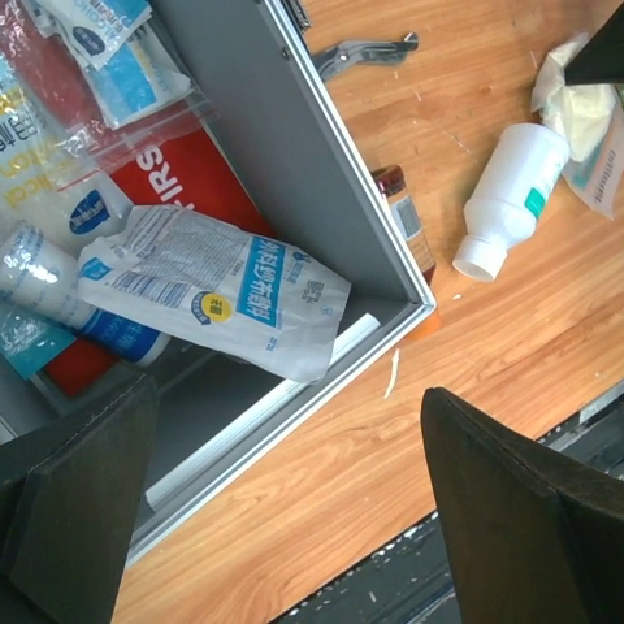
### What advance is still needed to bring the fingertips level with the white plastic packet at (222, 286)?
8.0 centimeters

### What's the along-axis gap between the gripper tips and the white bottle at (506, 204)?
19.7 centimeters

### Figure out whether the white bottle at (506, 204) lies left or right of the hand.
Right

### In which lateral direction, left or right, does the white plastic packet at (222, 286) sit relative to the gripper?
Left

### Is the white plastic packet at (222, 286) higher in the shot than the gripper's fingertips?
Yes

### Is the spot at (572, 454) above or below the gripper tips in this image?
Below

